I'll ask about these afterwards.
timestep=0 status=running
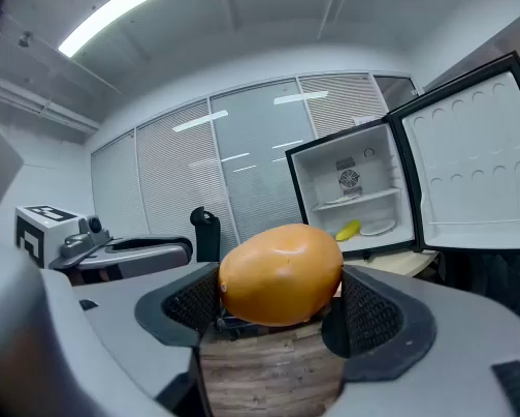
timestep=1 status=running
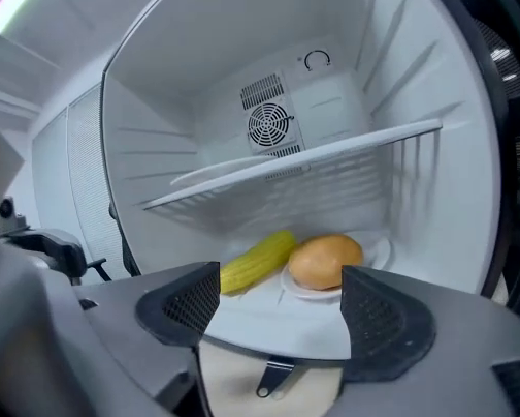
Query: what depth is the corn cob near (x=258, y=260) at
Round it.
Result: Its depth is about 25 cm.
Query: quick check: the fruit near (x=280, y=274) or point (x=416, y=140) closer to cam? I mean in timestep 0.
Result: The fruit near (x=280, y=274), I think.
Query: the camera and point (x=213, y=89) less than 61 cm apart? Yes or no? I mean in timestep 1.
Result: Yes
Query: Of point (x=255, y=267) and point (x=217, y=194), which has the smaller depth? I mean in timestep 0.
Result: Point (x=255, y=267), I think.
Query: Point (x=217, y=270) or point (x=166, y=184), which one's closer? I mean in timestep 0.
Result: I'd say point (x=217, y=270).
